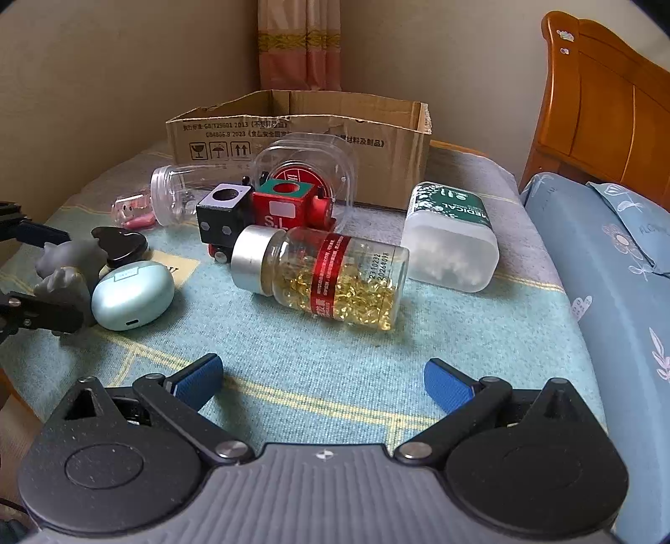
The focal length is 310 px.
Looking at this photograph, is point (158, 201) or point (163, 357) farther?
point (158, 201)

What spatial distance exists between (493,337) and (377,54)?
1080 millimetres

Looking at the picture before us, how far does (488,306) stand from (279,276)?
0.136 meters

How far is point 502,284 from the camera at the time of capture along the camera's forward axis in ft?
0.665

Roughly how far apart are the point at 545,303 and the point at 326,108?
40.4 centimetres

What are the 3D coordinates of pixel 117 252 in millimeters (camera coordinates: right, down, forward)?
(-158, -26, 200)

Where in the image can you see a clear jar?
(180,196)

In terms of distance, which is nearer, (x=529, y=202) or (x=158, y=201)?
(x=158, y=201)

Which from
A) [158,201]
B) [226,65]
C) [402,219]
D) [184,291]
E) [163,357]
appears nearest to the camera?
[163,357]

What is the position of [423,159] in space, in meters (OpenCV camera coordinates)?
(0.078, -0.100, 0.222)

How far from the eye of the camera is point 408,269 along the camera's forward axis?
0.196 meters

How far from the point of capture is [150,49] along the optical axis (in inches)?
15.22

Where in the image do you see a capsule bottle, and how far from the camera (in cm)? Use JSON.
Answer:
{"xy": [331, 278], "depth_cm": 14.7}

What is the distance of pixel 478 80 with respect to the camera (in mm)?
799

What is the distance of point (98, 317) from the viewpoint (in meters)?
0.151

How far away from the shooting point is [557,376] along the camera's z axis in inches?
5.66

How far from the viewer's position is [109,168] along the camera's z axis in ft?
1.362

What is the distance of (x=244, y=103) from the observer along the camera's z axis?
36.9 cm

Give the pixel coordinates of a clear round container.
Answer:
[310,172]

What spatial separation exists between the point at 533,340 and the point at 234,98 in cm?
86.1

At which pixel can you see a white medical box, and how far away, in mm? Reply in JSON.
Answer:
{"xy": [452, 242], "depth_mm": 177}
